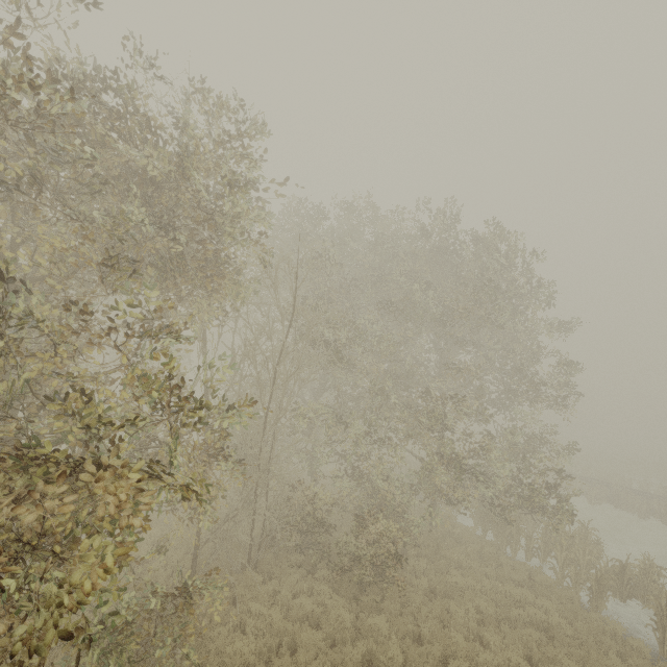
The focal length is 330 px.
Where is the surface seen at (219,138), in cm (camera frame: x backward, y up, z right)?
(-638, 374, -218)

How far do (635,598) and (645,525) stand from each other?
49.0 ft

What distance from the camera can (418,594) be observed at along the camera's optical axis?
35.7ft

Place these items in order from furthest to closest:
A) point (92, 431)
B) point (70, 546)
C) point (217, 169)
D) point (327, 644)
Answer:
point (327, 644) > point (217, 169) > point (92, 431) > point (70, 546)

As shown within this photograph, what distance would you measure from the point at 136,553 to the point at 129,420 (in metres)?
10.9

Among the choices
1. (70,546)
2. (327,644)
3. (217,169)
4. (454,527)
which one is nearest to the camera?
(70,546)

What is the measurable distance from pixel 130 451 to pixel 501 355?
52.1ft

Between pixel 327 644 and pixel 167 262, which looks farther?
pixel 327 644

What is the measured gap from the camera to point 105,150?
19.1 feet

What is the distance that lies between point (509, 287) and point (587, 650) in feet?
37.6

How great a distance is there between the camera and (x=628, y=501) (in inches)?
968

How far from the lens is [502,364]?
16.0 meters

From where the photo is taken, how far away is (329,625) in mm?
8812

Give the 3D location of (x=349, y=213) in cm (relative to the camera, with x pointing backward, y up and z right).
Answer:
(-1677, 605, 81)

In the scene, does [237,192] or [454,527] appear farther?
[454,527]

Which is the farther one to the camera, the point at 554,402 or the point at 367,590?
the point at 554,402

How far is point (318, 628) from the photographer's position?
9.05 metres

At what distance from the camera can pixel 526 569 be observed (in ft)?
43.7

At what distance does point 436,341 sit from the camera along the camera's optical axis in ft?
59.3

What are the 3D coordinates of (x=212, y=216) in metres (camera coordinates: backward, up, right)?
(-6.58, 2.31, -2.39)

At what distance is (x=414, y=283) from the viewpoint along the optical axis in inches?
527
